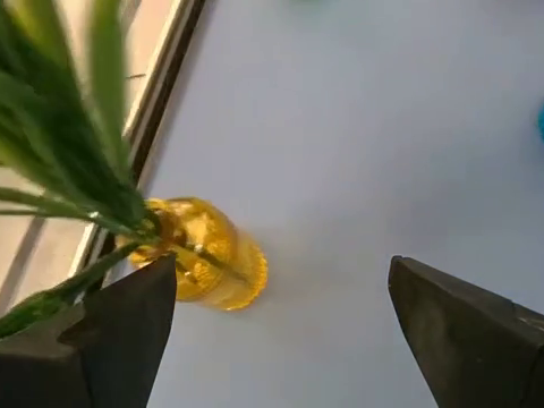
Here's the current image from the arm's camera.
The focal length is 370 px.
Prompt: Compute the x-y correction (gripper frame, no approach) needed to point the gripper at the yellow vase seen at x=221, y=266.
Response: Left 2.7 cm, then down 4.7 cm

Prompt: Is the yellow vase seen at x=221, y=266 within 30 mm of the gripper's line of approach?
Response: Nope

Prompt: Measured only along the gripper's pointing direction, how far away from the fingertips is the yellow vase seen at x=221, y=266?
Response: 8.8 cm

